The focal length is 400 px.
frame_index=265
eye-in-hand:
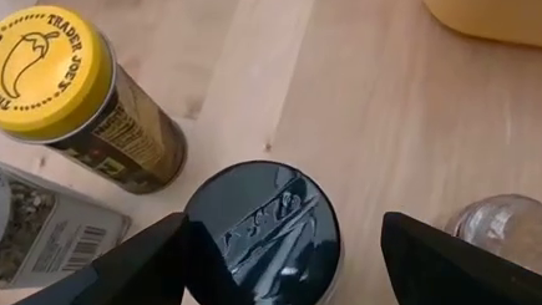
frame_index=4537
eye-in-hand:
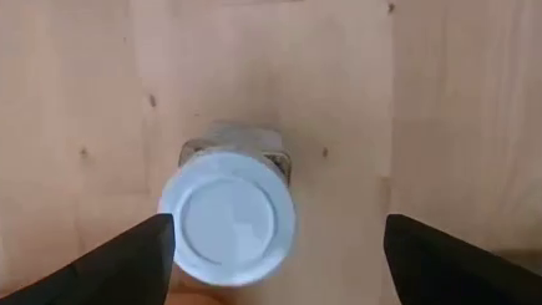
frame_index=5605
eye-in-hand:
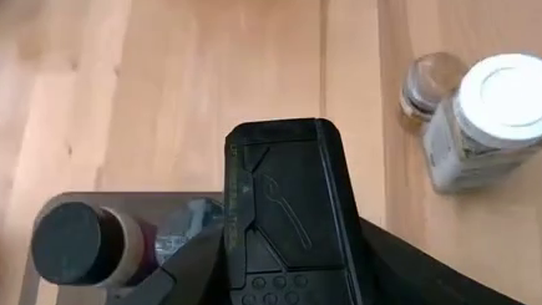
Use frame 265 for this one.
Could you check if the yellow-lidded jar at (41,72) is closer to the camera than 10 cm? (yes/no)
No
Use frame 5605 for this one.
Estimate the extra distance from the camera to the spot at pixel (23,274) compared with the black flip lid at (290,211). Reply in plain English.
Measured from the camera, the spot at pixel (23,274) sits behind the black flip lid at (290,211) by 24.1 cm.
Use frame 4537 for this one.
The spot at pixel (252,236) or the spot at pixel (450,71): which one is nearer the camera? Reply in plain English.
In the depth comparison of the spot at pixel (252,236) and the spot at pixel (450,71), the closer one is the spot at pixel (252,236).
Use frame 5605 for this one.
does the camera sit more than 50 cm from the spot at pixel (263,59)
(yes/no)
No
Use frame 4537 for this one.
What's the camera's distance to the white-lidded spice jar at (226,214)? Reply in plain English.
Seen from the camera, the white-lidded spice jar at (226,214) lies at a depth of 12.7 cm.
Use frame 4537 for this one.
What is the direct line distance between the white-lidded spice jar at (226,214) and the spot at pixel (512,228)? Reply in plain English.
In the real scene, the white-lidded spice jar at (226,214) and the spot at pixel (512,228) are separated by 19.7 cm, point to point.
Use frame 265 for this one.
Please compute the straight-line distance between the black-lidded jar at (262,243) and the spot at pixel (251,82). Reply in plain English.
The spot at pixel (251,82) lies at a distance from the black-lidded jar at (262,243) of about 15.0 cm.
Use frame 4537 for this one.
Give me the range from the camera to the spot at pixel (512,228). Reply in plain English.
Measured from the camera, the spot at pixel (512,228) is 24.4 cm away.
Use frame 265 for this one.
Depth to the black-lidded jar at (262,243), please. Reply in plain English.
Measured from the camera, the black-lidded jar at (262,243) is 10.6 cm away.
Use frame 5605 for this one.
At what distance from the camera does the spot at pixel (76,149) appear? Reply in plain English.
From the lens, the spot at pixel (76,149) is about 35.7 cm away.
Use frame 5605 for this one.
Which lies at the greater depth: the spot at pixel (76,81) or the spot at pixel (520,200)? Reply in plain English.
Ranking the spot at pixel (76,81) and the spot at pixel (520,200) by depth, the farther comes out as the spot at pixel (76,81).
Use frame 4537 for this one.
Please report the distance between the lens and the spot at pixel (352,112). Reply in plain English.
Seen from the camera, the spot at pixel (352,112) lies at a depth of 22.9 cm.
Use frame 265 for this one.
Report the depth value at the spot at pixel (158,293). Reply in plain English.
The distance between the lens and the spot at pixel (158,293) is 8.1 cm.
